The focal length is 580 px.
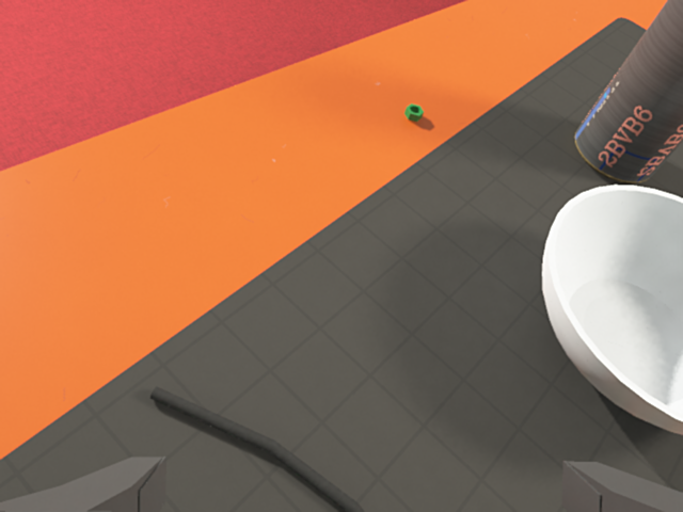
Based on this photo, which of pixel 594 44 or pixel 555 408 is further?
pixel 594 44

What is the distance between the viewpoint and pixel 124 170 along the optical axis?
282mm

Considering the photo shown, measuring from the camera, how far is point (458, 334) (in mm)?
266

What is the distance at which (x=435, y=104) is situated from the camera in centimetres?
36.5

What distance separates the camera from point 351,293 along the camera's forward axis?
0.876 feet

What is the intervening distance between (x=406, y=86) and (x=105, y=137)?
0.183m

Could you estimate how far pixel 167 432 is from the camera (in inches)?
8.43

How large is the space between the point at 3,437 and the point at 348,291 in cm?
14.4

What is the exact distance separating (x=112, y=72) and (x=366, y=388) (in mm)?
1363

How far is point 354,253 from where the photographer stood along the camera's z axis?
281mm

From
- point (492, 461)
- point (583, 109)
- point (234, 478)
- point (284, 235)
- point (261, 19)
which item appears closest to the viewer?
point (234, 478)

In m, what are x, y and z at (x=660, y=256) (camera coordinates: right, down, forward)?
(0.163, 0.000, 0.299)

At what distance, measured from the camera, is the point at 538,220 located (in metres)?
0.322

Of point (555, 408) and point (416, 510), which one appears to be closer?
point (416, 510)

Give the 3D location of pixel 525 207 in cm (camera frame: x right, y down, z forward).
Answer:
(10.3, -2.7, 32.5)

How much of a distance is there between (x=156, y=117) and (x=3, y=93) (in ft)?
3.914

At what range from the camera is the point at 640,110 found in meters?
0.317
